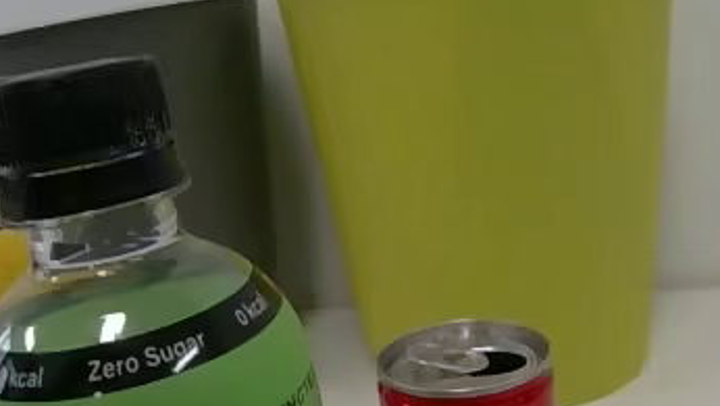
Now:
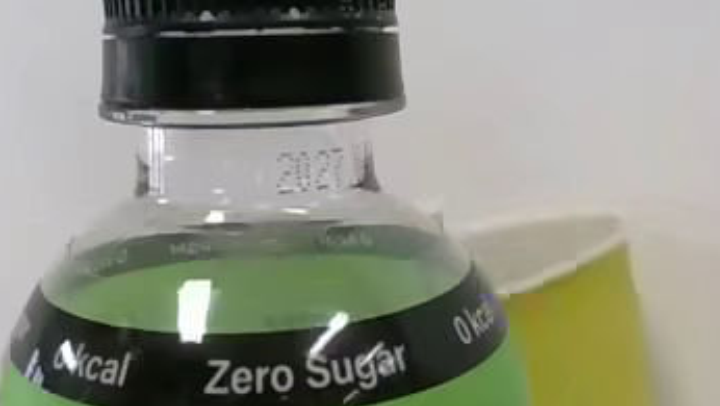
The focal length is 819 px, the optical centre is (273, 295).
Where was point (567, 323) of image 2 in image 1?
out of view
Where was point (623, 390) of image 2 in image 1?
[647, 73]
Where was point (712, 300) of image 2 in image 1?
out of view
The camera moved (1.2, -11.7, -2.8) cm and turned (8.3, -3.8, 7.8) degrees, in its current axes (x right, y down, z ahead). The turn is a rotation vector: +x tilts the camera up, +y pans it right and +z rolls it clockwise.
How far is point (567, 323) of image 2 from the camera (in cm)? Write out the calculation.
Match in image 1: out of view, so can't triangulate
Depth by eye ≈ 36.7 cm
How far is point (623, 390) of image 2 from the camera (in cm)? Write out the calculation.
Match in image 1: (647, 73)
Lens distortion: small
Without the rotation = (647, 73) rotated by (-8.3, 3.8, -7.8) degrees = (675, 139)
Parallax in y = 139 − 390 = -251 px
Pixels from centre = 139 − 295 = -156 px
Depth = (focal length × move down − pixels from centre × move ahead) / parallax = (819 × (-11.7) − (-156) × (-2.8)) / (-251) = (-9582.3 − 436.8) / (-251) = -10019.1 / (-251) = 39.9 cm
